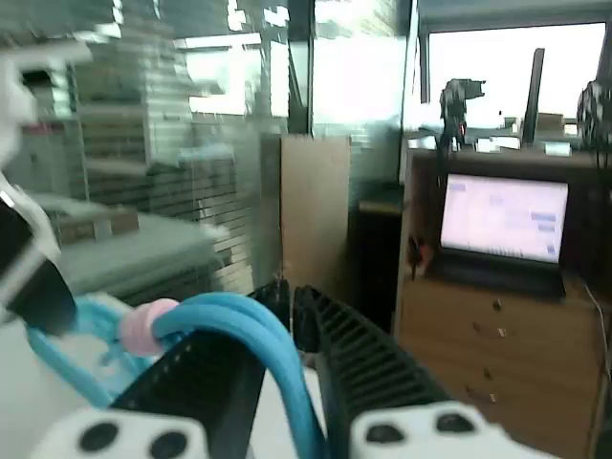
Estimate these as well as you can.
Please report the distance between the lens and the spot at (306, 75). A rough figure will do. Use a full sentence.
=> The camera depth at the spot at (306, 75) is 1.5 m.
How far are the spot at (287, 60) and the spot at (559, 98) from each other? A rough figure will do. Use a full sentence.
=> The distance of the spot at (287, 60) from the spot at (559, 98) is about 1.7 m.
How far does the camera sit from the spot at (322, 251)? A rough figure will do. Use a full sentence.
=> The distance from the camera to the spot at (322, 251) is 1.6 m.
How far away from the viewer does the spot at (287, 60) sit? A rough figure will do. Use a full sentence.
=> Relative to the camera, the spot at (287, 60) sits at a depth of 1.4 m.
